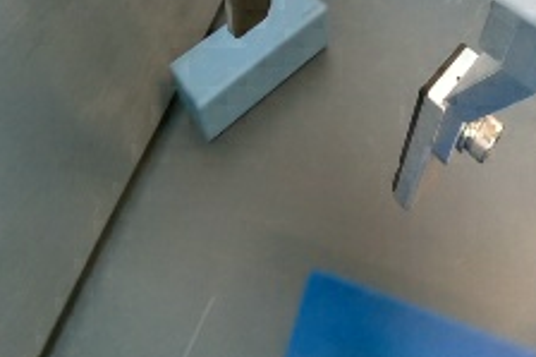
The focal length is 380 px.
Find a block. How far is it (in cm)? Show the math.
Location: (223, 77)
Edges: (187, 105), (323, 3)
Apparent span = sqrt((323 - 187)^2 + (105 - 3)^2) = 170 px
True span ≈ 10.3 cm
Distance from the camera = focal length * true span / apparent span = 380 * 10.3 / 170 = 23.0 cm
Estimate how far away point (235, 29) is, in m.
0.17
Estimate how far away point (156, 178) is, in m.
0.23
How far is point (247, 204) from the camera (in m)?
0.21
